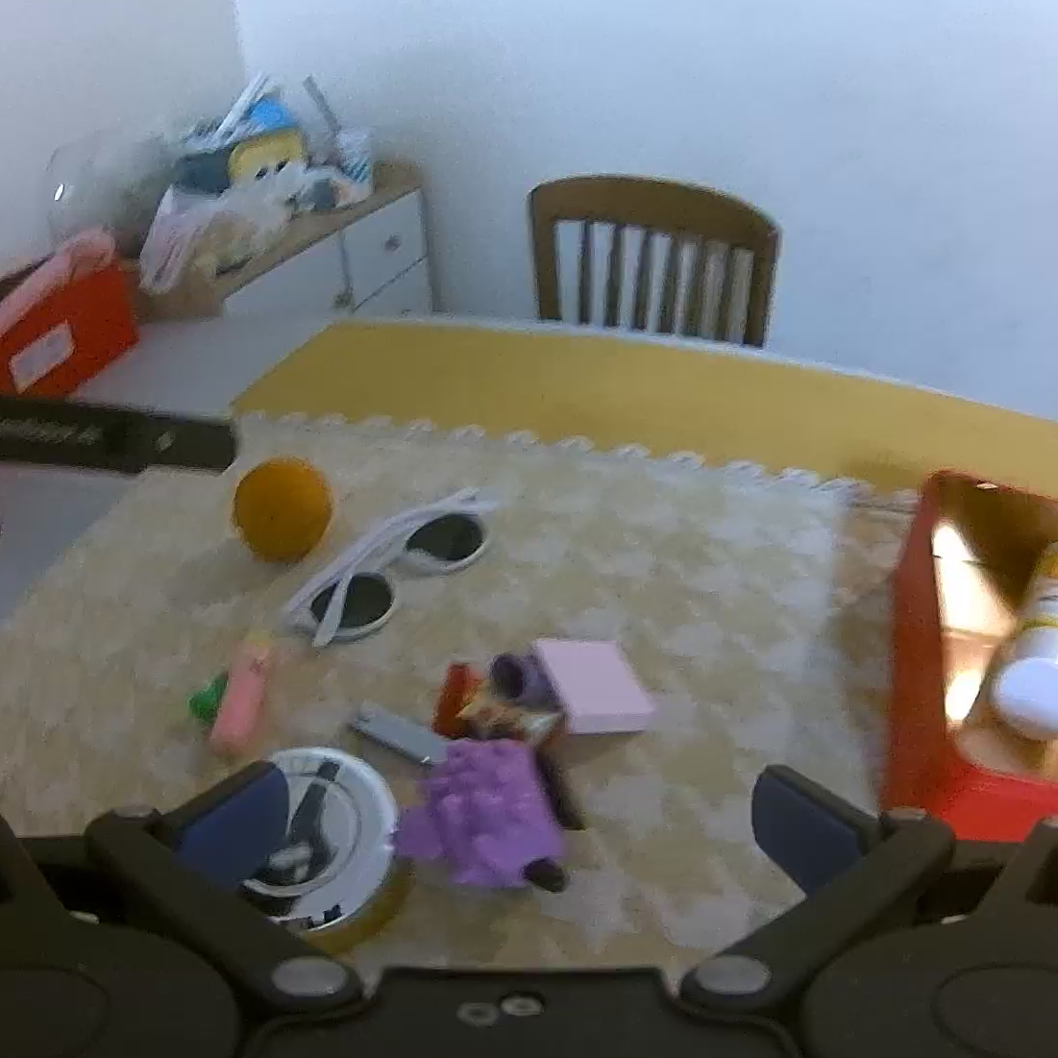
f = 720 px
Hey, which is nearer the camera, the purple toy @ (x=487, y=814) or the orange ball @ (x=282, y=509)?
Should be the purple toy.
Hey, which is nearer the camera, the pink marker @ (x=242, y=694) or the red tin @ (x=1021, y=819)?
Should be the red tin.
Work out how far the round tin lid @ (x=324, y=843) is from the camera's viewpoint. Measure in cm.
The camera is 23.0 centimetres from the round tin lid @ (x=324, y=843).
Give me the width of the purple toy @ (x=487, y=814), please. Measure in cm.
Somewhere near 5.0 centimetres.
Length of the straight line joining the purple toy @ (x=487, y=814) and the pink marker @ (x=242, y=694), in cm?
That's roughly 13.8 centimetres.
